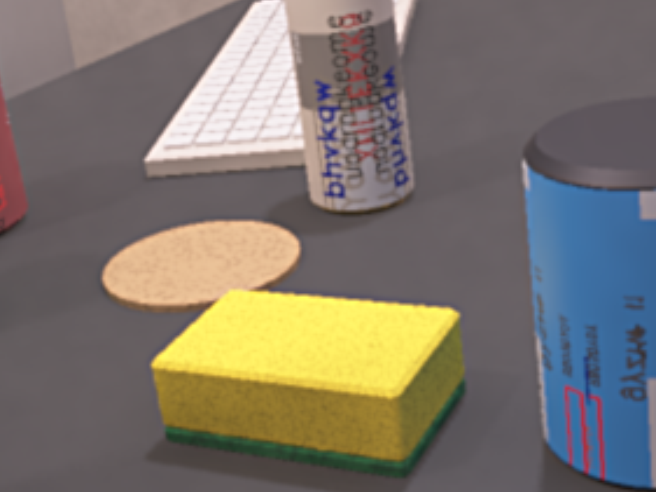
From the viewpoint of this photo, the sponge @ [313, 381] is 466 millimetres away.
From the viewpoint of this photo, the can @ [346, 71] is 654 millimetres away.
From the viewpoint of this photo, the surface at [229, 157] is 766 millimetres away.
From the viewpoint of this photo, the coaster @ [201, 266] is 643 millimetres away.
